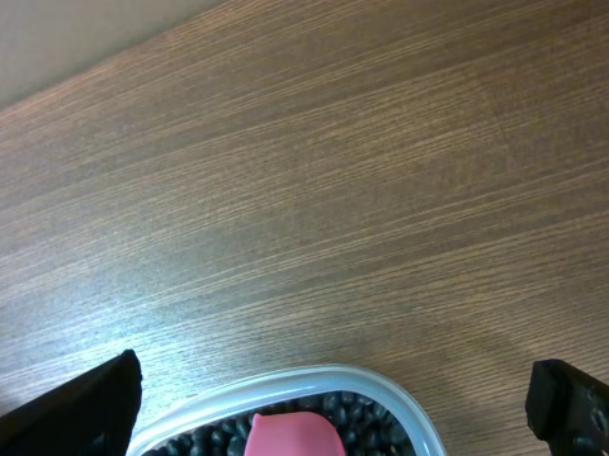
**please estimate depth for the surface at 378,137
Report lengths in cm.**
~27.1cm

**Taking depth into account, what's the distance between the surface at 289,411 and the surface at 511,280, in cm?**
~14.1cm

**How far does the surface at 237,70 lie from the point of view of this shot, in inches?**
~12.6in

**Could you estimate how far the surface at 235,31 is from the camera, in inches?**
~13.0in

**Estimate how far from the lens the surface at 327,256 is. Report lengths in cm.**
~26.5cm

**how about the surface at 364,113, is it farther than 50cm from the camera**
No

